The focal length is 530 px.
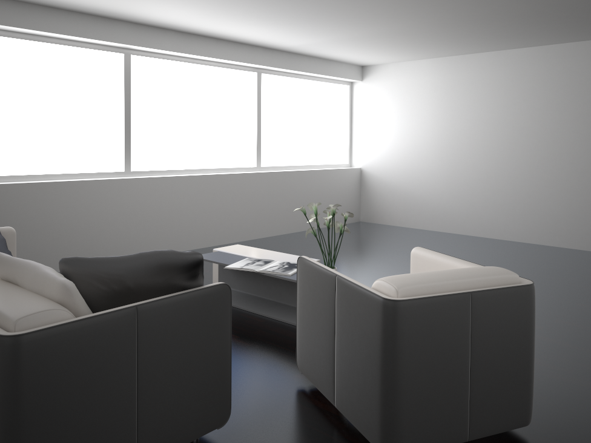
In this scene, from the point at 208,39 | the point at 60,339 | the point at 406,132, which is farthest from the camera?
the point at 406,132

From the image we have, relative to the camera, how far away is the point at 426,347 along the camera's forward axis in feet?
6.95

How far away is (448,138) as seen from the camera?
7471mm

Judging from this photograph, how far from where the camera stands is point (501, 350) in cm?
227

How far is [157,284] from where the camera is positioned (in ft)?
7.01

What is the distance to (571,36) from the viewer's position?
5.89 m

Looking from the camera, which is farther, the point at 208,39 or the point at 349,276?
the point at 208,39

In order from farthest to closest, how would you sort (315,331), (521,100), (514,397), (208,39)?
1. (521,100)
2. (208,39)
3. (315,331)
4. (514,397)

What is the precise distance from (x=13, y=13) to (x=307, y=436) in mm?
4338

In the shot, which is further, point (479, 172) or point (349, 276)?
point (479, 172)

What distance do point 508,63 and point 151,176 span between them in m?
4.73

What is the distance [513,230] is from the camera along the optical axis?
7012 millimetres

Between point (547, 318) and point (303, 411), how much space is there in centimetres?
226

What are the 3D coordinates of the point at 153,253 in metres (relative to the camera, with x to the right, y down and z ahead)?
(-0.56, 0.12, 2.12)

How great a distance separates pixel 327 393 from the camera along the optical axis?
2.59m

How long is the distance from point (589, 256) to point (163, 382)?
5.57 metres

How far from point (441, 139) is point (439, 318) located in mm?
5842

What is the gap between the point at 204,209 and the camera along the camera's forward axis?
20.9 ft

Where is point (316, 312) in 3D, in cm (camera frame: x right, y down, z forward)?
(10, 44, 265)

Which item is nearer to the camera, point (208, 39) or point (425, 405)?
point (425, 405)

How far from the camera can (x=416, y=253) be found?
3058mm

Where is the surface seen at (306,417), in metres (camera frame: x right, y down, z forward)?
(0.05, 0.88, 2.54)

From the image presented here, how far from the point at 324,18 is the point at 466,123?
120 inches
